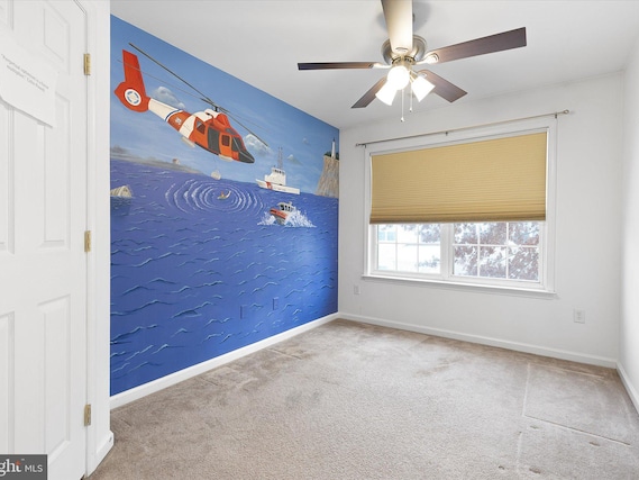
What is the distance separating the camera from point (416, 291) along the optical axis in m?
3.97

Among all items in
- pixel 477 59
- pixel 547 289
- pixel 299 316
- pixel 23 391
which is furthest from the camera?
pixel 299 316

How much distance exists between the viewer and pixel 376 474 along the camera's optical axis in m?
1.62

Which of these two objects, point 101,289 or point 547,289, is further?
point 547,289

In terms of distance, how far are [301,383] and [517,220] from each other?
268 cm

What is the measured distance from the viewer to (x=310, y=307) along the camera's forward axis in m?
4.09

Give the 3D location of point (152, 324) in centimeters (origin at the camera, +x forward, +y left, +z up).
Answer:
(251, 127, -64)

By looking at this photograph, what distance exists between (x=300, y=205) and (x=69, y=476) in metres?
2.96

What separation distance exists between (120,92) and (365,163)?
286cm

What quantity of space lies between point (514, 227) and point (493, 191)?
453mm

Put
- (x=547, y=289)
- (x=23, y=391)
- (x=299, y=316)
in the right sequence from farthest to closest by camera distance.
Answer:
(x=299, y=316) > (x=547, y=289) > (x=23, y=391)

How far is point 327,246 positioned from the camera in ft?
14.3

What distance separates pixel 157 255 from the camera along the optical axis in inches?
99.4

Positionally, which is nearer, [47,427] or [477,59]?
[47,427]

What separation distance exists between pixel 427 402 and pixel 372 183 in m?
2.80

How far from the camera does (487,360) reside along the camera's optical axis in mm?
3069

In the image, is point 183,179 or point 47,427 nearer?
point 47,427

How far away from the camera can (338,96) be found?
11.3 feet

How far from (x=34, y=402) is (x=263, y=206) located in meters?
2.38

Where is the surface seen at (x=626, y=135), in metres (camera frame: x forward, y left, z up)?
(2.71, -2.64, 0.90)

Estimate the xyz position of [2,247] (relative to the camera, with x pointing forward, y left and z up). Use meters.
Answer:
(1.18, 1.12, -0.03)

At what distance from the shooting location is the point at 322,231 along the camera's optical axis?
14.0 ft

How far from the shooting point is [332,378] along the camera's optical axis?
271cm
